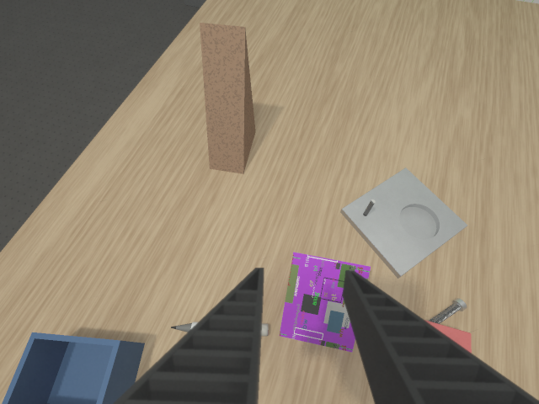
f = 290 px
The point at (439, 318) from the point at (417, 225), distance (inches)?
4.2 in
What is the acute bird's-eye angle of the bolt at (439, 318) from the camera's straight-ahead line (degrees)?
64°
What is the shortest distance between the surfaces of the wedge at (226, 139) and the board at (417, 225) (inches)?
5.4 in
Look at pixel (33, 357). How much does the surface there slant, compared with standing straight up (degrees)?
0°
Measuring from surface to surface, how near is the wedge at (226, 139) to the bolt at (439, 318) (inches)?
10.8 in
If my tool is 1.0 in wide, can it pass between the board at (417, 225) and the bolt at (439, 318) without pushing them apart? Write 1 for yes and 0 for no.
1
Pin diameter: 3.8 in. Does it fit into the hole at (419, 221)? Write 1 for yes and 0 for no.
0
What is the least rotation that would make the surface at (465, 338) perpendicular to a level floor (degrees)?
90°
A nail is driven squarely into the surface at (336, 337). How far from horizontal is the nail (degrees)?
54°
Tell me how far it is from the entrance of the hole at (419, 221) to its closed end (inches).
0.3 in
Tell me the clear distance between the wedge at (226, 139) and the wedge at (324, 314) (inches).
5.6 in
